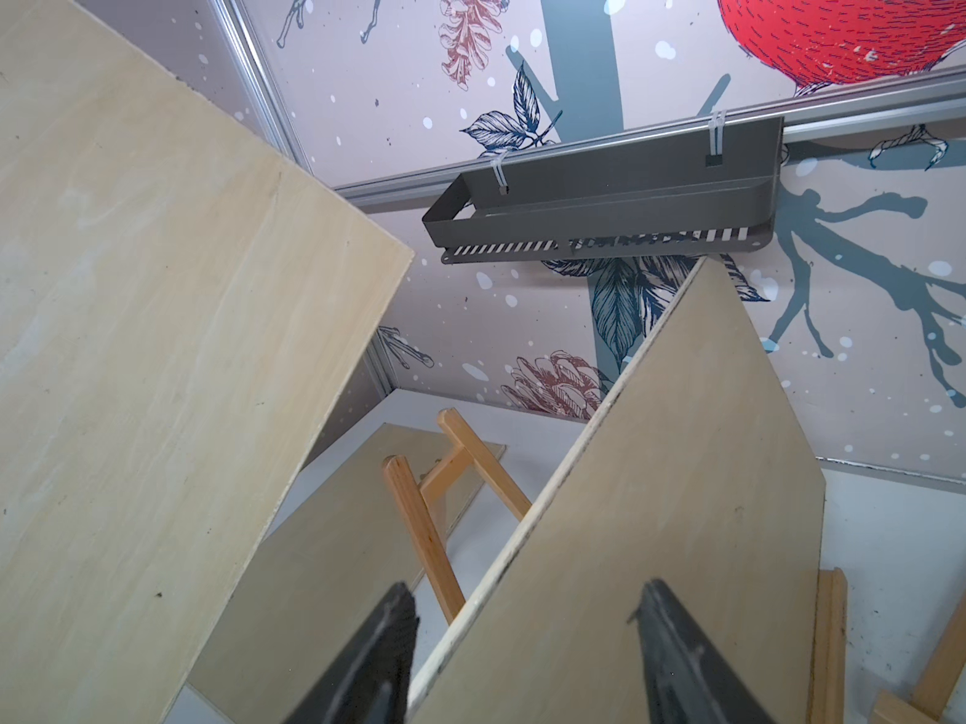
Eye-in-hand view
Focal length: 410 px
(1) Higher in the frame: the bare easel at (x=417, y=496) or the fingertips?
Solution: The bare easel at (x=417, y=496)
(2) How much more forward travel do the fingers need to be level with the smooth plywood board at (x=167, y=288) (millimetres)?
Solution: 163 millimetres
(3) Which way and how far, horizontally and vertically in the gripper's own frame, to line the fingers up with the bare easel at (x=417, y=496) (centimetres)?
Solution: Left: 8.1 centimetres; down: 12.5 centimetres
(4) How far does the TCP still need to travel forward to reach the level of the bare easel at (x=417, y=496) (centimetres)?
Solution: 16.5 centimetres
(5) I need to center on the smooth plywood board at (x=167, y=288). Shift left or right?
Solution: Left
